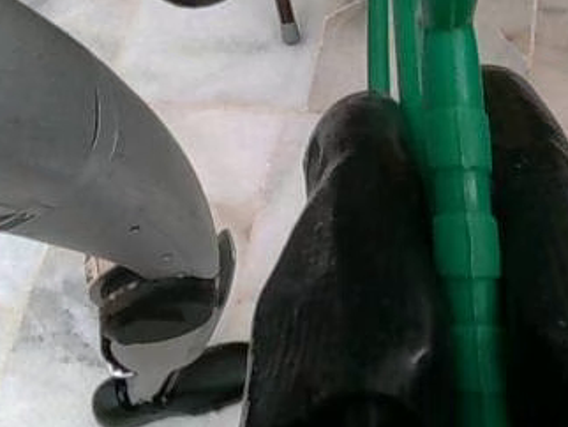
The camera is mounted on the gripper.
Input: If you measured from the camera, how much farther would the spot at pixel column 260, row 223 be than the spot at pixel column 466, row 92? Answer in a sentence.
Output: In this image, the spot at pixel column 260, row 223 is behind the spot at pixel column 466, row 92 by roughly 83.3 cm.
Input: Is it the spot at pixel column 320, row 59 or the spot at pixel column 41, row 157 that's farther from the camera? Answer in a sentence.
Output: Of the spot at pixel column 320, row 59 and the spot at pixel column 41, row 157, the one with the larger depth is the spot at pixel column 320, row 59.
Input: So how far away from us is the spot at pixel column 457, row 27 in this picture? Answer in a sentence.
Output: The spot at pixel column 457, row 27 has a depth from the camera of 6.9 cm.
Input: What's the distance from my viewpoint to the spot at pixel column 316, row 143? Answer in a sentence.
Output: Along the camera's viewing axis, the spot at pixel column 316, row 143 is 8.0 cm out.
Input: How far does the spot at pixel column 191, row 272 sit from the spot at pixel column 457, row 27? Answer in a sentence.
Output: Measured in 3D, the distance from the spot at pixel column 457, row 27 to the spot at pixel column 191, row 272 is 38.7 cm.
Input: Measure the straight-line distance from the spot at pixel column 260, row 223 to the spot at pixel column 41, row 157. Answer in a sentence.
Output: distance from the spot at pixel column 260, row 223 to the spot at pixel column 41, row 157 is roughly 59.0 cm
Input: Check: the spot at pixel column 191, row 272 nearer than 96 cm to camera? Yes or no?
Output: yes
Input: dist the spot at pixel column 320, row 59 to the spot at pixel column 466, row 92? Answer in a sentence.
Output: A string stretched from the spot at pixel column 320, row 59 to the spot at pixel column 466, row 92 would measure 95.6 cm.
